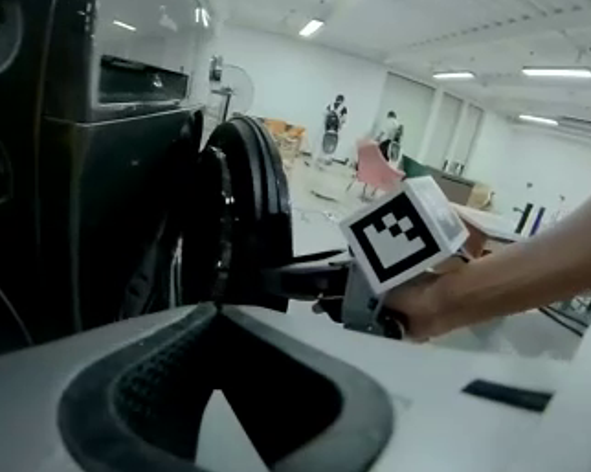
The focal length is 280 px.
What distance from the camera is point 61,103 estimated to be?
0.341 ft

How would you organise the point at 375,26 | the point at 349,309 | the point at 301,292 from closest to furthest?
1. the point at 349,309
2. the point at 301,292
3. the point at 375,26

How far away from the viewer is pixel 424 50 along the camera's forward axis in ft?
15.48

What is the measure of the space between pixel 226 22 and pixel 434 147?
5.82 meters

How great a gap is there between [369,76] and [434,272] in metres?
6.84

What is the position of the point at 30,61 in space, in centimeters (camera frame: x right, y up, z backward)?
(-14.4, 9.2, -8.7)

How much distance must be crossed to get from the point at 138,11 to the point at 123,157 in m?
0.11

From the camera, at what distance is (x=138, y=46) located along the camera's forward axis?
14.7 cm

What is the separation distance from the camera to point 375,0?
3.31 metres

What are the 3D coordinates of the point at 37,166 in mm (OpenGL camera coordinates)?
(-155, 35, -118)

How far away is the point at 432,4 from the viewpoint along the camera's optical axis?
3.00m

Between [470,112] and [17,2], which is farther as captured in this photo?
[470,112]

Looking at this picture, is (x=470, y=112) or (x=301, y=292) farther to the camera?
(x=470, y=112)

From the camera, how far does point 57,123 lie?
109 millimetres

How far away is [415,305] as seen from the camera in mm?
248

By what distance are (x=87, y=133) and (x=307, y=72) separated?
645.5cm

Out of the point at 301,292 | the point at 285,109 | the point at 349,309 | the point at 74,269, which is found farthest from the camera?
the point at 285,109

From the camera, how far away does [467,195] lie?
4.70 meters

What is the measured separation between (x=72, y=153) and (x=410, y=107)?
7476mm

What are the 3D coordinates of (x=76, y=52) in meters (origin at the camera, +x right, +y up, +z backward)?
(-0.111, 0.093, -0.093)

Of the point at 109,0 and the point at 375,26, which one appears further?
the point at 375,26

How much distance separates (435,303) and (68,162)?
0.971ft

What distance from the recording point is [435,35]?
406.0 centimetres
